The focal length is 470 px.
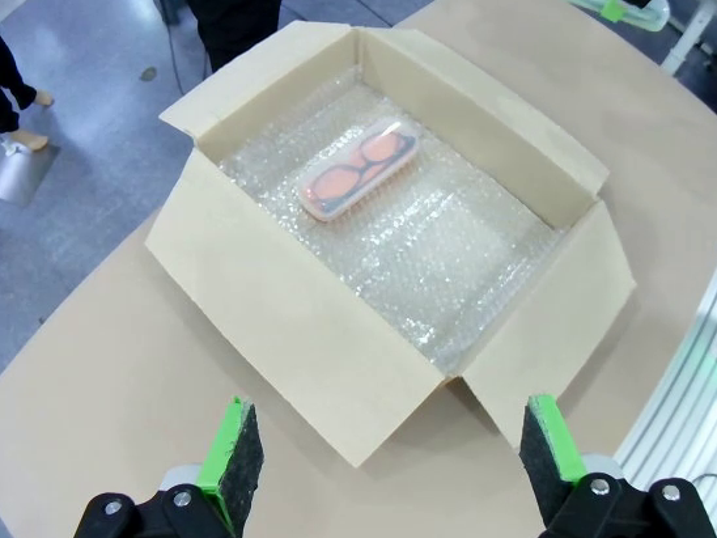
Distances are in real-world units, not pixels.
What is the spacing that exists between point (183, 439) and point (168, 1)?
2.05 m

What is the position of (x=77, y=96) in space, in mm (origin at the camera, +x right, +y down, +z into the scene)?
(-1252, -773, 1762)

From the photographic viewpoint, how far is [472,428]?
46.3 centimetres

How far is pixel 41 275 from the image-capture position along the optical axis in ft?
4.78

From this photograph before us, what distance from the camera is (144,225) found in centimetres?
54.2

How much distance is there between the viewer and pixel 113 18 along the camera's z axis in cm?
195.9

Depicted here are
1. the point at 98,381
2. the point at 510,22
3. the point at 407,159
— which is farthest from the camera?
the point at 510,22

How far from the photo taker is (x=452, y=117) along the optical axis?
54.4 centimetres

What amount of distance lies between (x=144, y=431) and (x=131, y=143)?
153.0 cm

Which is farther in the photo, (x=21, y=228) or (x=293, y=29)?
(x=21, y=228)

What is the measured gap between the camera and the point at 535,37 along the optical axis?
67.9cm

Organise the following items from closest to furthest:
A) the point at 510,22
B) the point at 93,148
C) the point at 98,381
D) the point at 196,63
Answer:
the point at 98,381 < the point at 510,22 < the point at 93,148 < the point at 196,63

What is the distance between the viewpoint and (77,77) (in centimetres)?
180.6

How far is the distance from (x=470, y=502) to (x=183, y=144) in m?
1.61

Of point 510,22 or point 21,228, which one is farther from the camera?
point 21,228

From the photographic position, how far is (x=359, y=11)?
1954 mm

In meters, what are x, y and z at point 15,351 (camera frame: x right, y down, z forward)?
(-1.217, 0.282, 1.351)

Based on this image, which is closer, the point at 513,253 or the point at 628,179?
the point at 513,253

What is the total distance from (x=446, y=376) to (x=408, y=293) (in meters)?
0.11

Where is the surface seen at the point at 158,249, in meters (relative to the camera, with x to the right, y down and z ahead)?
(-0.222, -0.022, 0.496)

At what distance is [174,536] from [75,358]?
494 mm

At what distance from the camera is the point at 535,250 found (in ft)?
1.74

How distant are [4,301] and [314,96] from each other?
154.2 centimetres
